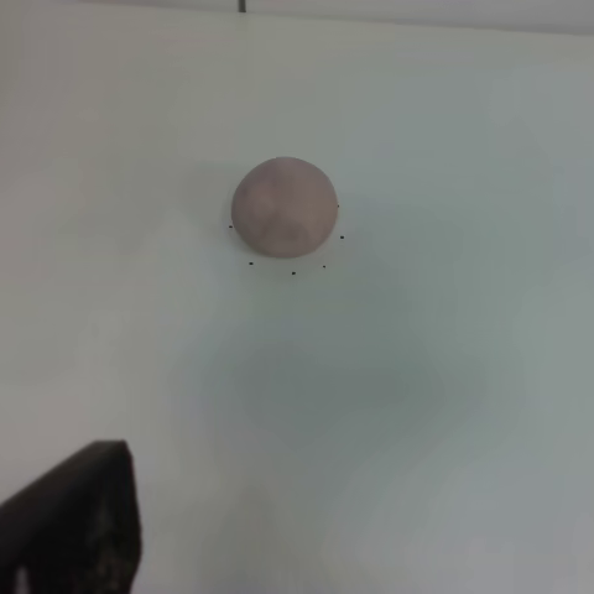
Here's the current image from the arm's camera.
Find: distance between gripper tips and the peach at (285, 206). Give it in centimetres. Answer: 37.6 cm
